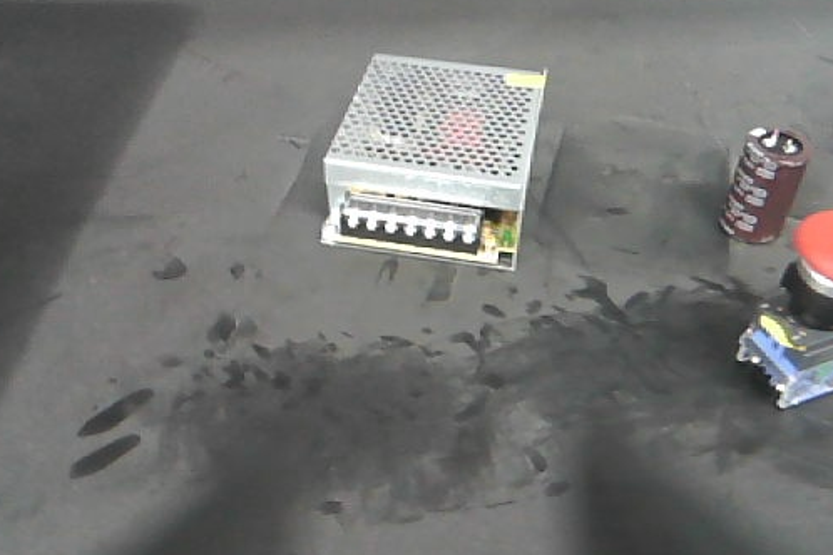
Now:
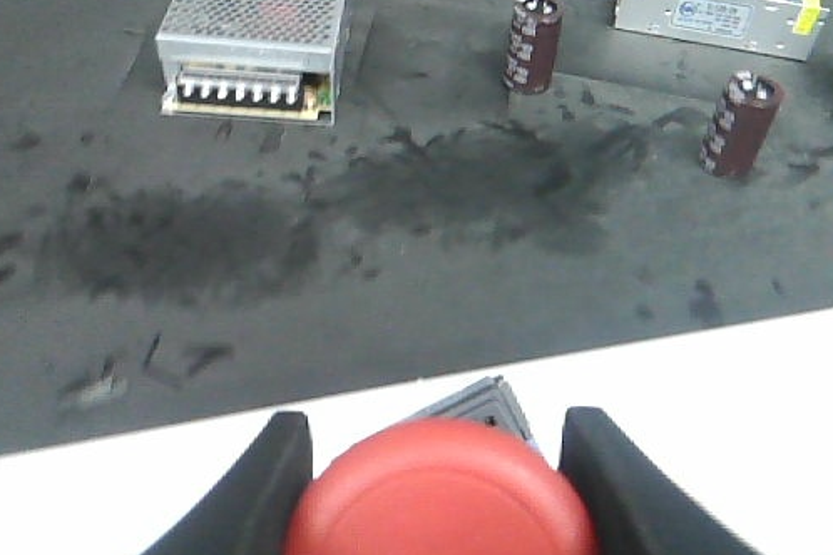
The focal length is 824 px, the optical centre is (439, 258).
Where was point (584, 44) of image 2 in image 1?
[820, 182]
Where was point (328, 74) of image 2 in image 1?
[516, 213]
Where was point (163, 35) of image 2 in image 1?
[332, 159]
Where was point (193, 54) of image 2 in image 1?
[363, 181]
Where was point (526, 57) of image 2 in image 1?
[757, 203]
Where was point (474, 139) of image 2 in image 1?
[686, 302]
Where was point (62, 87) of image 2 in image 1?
[216, 205]
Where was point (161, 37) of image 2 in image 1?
[330, 161]
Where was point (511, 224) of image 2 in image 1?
[740, 432]
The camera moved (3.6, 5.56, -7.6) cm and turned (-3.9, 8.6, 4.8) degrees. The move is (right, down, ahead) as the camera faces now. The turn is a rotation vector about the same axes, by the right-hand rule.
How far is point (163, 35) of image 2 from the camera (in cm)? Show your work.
Match in image 1: (332, 159)
Lens distortion: small
With the camera's turn undone = (332, 159) rotated by (3.9, -8.6, -4.8) degrees = (190, 112)
Shift in y = 112 - 35 = 77 px
Pixels from centre = 112 - 258 = -146 px
Depth = (focal length · move down - pixels from centre · move ahead) / shift = (824 · 5.56 - (-146) · (-7.6)) / 77 = (4581.44 - 1109.6) / 77 = 3471.84 / 77 = 45.1 cm
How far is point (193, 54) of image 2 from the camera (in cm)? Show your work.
Match in image 1: (363, 181)
Lens distortion: small
With the camera's turn undone = (363, 181) rotated by (3.9, -8.6, -4.8) degrees = (226, 133)
Shift in y = 133 - 54 = 79 px
Pixels from centre = 133 - 258 = -125 px
Depth = (focal length · move down - pixels from centre · move ahead) / shift = (824 · 5.56 - (-125) · (-7.6)) / 79 = (4581.44 - 950) / 79 = 3631.44 / 79 = 46.0 cm
